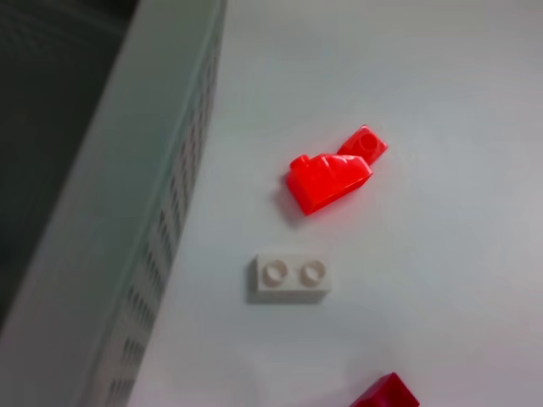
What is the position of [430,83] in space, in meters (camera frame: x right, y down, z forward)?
(0.082, -0.062, 0.260)

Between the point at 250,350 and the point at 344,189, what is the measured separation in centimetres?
7.8

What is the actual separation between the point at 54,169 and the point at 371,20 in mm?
170

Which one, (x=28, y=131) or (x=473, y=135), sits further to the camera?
(x=473, y=135)

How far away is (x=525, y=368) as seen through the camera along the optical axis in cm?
22.3

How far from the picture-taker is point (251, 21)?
0.845ft

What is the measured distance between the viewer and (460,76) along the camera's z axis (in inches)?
10.39

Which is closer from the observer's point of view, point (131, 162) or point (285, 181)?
point (131, 162)

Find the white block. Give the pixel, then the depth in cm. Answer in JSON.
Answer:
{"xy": [290, 276], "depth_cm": 21.2}

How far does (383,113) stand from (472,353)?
116mm

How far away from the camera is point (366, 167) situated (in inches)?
8.99

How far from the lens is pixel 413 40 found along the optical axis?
267mm

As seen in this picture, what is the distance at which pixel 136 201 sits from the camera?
6.2cm

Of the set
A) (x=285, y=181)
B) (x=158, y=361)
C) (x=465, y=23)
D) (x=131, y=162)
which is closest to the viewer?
(x=131, y=162)

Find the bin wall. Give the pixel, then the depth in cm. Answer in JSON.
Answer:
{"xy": [111, 220], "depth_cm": 6.1}

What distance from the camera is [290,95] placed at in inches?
9.79

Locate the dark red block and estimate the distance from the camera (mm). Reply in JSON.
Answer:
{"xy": [386, 393], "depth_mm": 198}

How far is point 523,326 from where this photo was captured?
0.229 m

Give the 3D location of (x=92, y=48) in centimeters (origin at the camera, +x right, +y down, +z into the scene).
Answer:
(-7.9, -7.2, 23.8)

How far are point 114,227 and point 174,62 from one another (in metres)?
0.023
